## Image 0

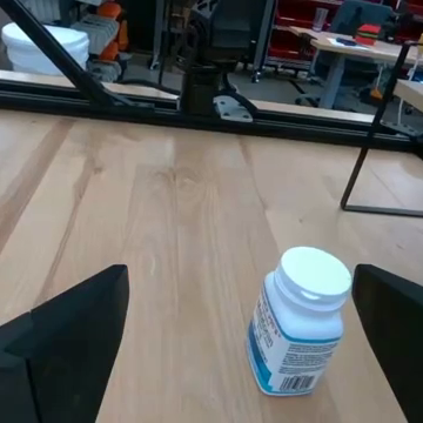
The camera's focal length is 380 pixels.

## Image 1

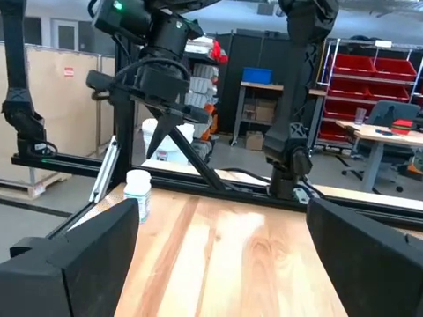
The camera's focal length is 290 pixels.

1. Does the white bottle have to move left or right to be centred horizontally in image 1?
right
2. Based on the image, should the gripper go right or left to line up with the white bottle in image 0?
right
